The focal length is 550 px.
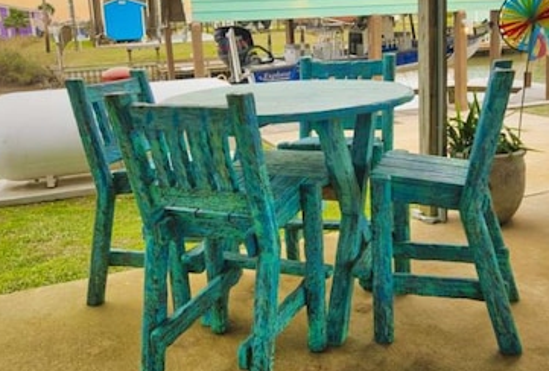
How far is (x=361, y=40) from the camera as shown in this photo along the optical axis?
12032 millimetres

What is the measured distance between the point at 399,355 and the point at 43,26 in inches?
170

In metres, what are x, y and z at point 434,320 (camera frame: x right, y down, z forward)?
(0.65, 0.54, 2.22)

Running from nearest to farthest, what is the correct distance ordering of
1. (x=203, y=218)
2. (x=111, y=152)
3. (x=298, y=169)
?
(x=203, y=218), (x=298, y=169), (x=111, y=152)

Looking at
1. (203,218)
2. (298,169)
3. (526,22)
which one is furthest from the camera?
(526,22)

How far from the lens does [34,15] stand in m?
4.92

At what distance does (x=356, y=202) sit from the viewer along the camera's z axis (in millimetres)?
2083

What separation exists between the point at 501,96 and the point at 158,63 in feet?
30.8

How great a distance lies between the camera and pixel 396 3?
8175 millimetres

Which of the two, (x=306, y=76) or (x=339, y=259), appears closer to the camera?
(x=339, y=259)

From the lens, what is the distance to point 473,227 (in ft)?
6.13

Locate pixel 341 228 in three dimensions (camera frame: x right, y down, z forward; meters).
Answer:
(0.26, 0.16, 2.10)

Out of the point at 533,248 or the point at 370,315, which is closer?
the point at 370,315

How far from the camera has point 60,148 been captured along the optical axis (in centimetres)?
461

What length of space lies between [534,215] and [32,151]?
375 centimetres

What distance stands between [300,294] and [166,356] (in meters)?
0.56

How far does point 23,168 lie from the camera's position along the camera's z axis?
465 cm

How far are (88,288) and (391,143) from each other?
5.12 ft

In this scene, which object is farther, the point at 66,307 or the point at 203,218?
the point at 66,307

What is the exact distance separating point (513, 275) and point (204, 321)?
1.32 m

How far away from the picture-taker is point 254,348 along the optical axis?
1.68m

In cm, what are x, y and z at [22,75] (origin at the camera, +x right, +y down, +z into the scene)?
(-211, -94, 485)

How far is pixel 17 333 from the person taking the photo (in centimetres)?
244
